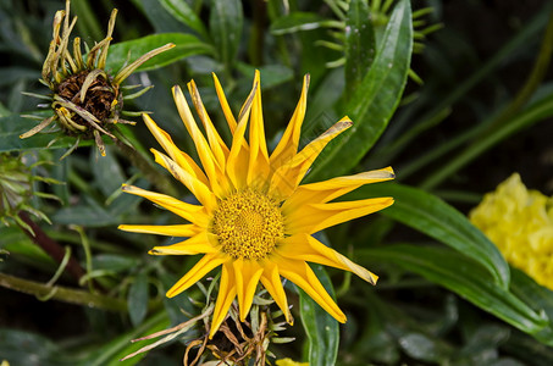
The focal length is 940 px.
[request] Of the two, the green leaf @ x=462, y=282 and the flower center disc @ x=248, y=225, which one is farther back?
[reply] The green leaf is the more distant one.
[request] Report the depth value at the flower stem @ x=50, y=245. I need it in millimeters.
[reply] Roughly 277 mm.
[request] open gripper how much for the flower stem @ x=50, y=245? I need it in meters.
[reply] That'd be about 0.004 m.
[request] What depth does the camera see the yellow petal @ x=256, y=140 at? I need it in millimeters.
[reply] It's roughly 236 mm from the lens.
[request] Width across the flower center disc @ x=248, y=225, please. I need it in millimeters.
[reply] 19 mm
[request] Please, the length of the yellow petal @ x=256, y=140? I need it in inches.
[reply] 1.2 in end to end.
